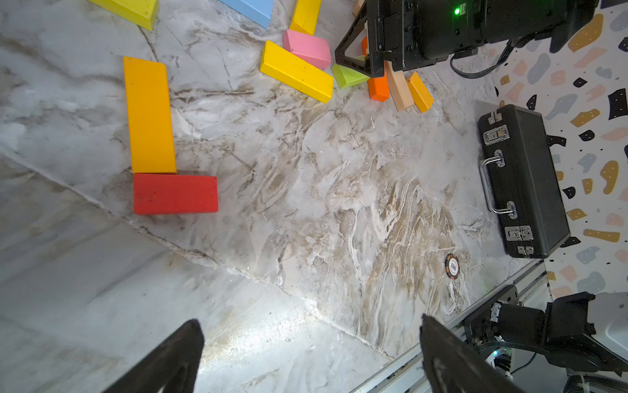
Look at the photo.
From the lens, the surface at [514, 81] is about 60 centimeters away.
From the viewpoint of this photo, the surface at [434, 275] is 36 centimeters away.
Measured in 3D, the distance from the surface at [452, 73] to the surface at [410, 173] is 30 centimeters.
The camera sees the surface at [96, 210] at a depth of 17 centimeters.
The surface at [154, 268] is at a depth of 18 centimeters.
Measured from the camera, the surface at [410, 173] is 37 centimeters away.
